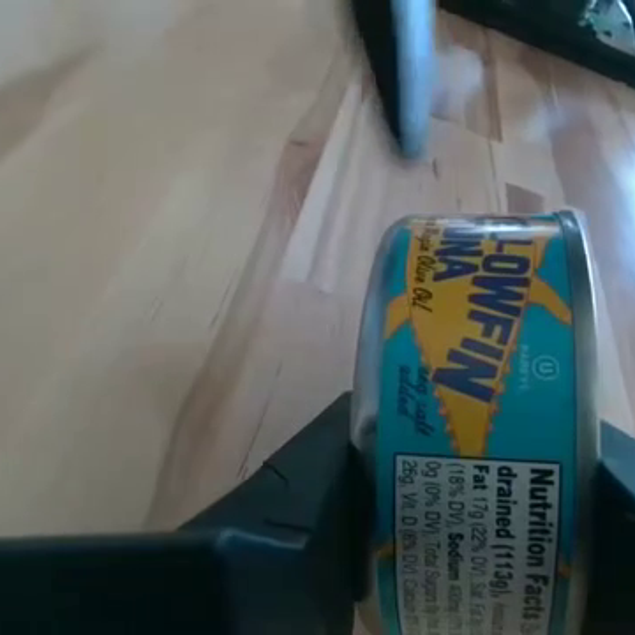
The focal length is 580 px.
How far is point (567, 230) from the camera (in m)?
0.091
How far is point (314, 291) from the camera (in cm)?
19.1
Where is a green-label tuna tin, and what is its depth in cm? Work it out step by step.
Pixel: (473, 422)
Endpoints: (353, 426), (595, 422)
Size in the image = sqrt((595 - 353)^2 + (426 - 422)^2) = 242 px
Actual size: about 3.3 cm
Depth = focal length * actual size / size in the image = 580 * 3.3 / 242 = 7.9 cm
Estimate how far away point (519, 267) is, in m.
0.085
